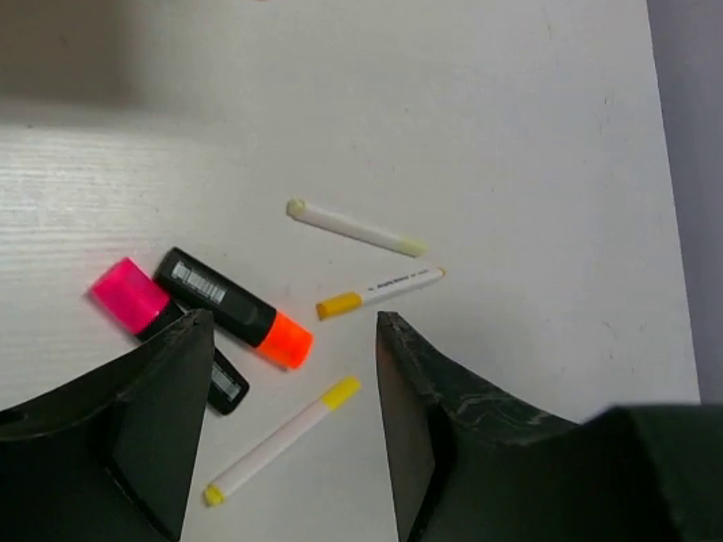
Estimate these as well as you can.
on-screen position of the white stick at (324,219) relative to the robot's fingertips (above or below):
above
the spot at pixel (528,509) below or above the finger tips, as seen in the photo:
below
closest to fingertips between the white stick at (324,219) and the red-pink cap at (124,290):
the red-pink cap
